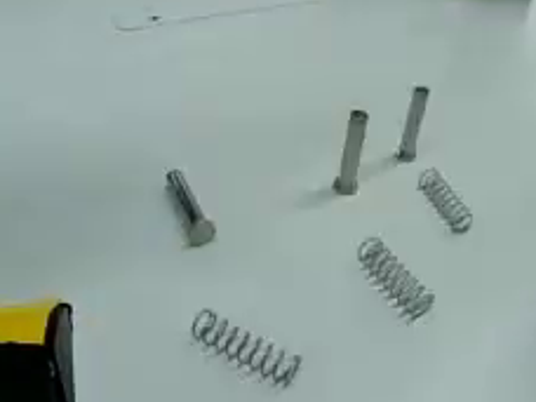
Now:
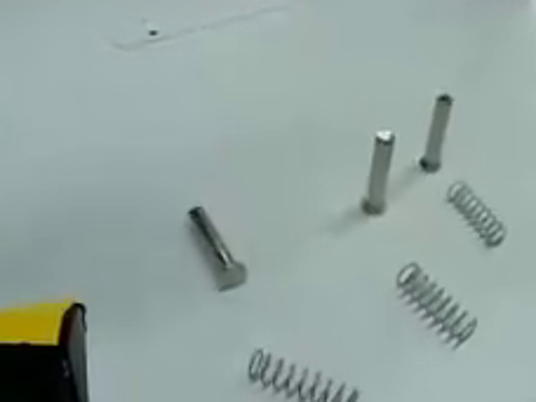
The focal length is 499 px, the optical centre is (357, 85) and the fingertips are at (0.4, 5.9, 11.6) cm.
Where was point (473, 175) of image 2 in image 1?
[446, 165]
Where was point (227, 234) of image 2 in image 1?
[200, 197]
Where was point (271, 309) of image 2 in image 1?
[234, 268]
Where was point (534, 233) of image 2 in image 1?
[503, 225]
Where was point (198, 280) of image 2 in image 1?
[168, 236]
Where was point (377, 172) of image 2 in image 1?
[350, 152]
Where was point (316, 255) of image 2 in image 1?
[284, 223]
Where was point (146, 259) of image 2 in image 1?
[120, 220]
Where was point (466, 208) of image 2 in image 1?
[436, 195]
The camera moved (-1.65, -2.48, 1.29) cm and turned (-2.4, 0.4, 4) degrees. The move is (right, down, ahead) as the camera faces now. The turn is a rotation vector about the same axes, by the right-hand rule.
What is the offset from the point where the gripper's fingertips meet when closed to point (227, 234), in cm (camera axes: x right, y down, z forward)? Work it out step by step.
Same point in image 1: (200, 197)
Lens distortion: large, but it has little effect on this depth
Without the rotation = (200, 197) rotated by (2.4, -0.4, -4) degrees = (205, 186)
Shift in y = 186 - 234 = -48 px
Pixels from centre = 186 - 85 = 101 px
Depth = (focal length * move down - pixels from centre * move ahead) / shift = (499 * (-2.48) - 101 * 1.29) / (-48) = (-1237.52 - 130.29) / (-48) = -1367.81 / (-48) = 28.5 cm
Right of the camera ≈ -7.8 cm
Down from the camera ≈ 9.0 cm
From the fingertips = (right, down, depth) - fingertips = (-7.8, 9.0, 28.5) - (0.4, 5.9, 11.6) = (-8.2, 3.1, 16.9) cm
Between the fingers? no
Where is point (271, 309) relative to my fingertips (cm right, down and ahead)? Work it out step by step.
Same point in image 1: (234, 268)
Lens distortion: too large to triangulate
Estimated depth ≈ 24.3 cm
Right of the camera ≈ -4.5 cm
Down from the camera ≈ 11.9 cm
From the fingertips = (right, down, depth) - fingertips = (-4.5, 11.9, 24.3) - (0.4, 5.9, 11.6) = (-4.9, 6.0, 12.7) cm
Between the fingers? no
